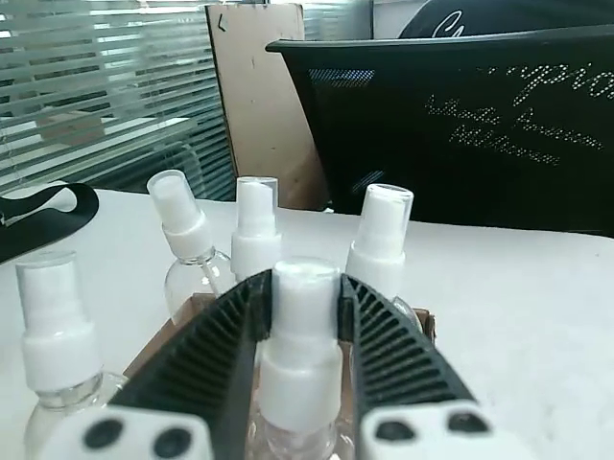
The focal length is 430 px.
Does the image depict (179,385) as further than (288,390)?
No

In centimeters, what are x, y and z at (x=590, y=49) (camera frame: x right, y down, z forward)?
(25.0, -16.5, 39.3)

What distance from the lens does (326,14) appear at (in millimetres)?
1929

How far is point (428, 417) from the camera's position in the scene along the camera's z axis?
0.259ft

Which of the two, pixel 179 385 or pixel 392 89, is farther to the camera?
pixel 392 89

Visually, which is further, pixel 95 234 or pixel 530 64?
pixel 95 234

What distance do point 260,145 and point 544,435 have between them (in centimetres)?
128.4

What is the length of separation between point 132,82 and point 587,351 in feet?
3.360

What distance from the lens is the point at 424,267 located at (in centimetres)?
44.0

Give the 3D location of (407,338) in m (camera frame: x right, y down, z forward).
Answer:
(0.022, 0.026, 0.105)

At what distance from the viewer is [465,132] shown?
0.517 m

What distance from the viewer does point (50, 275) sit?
0.136 m

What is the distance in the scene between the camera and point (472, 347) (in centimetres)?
32.9

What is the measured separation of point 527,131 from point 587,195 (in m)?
0.122

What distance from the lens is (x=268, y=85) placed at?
1431mm

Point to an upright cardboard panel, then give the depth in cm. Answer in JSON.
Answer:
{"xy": [259, 105], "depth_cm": 139.7}

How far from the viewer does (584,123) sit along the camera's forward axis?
0.460m

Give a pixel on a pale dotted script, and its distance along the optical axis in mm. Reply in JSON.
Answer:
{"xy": [527, 122], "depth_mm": 478}

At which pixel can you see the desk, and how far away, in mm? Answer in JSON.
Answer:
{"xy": [537, 287], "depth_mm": 395}

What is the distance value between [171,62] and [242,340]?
3.747ft
